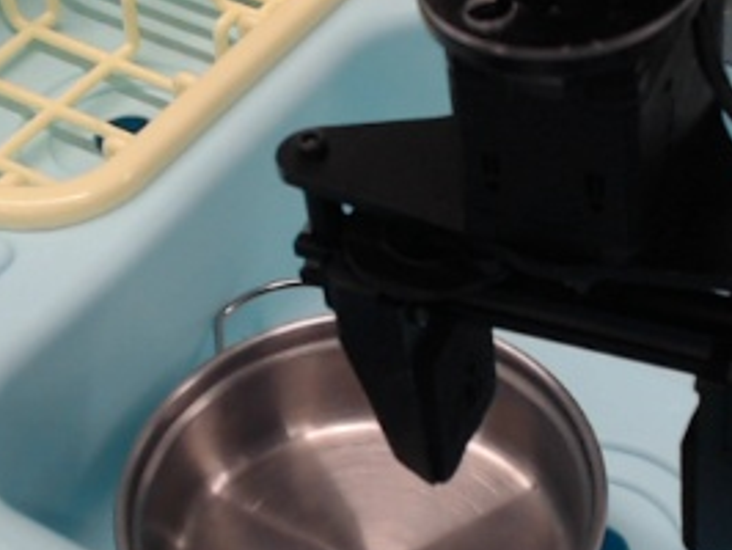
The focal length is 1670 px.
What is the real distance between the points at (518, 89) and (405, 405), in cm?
7.7
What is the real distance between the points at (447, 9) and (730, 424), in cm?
8.2
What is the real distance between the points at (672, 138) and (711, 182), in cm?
1.3
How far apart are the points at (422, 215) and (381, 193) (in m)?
0.009
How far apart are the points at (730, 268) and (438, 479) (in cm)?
8.2
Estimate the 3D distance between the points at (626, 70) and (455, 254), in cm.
6.6
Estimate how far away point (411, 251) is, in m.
0.279
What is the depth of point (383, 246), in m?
0.275
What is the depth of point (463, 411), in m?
0.309
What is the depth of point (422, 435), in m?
0.295
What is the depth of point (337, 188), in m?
0.267
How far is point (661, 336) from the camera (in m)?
0.266
